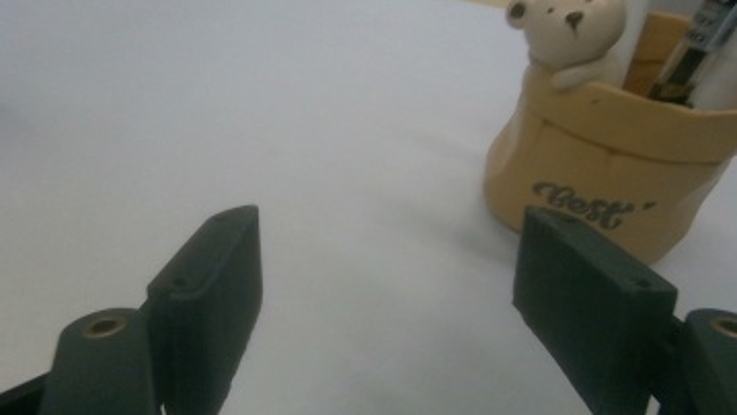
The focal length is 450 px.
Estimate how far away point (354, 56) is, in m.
0.32
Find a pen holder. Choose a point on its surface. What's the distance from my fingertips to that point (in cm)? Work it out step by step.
Where the fingertips would meet: at (385, 231), depth ≈ 11.2 cm
Pen holder: at (602, 155), depth ≈ 14.9 cm
Forward = object depth - fingertip depth = 14.9 - 11.2 = 3.7 cm
Right of the fingertips ≈ 7.6 cm
Down from the fingertips ≈ -2.3 cm
Total distance = √(forward² + right² + down²) = √(3.7² + 7.6² + (-2.3)²) = 8.8 cm
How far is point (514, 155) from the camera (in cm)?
17.5
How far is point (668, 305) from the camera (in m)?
0.07
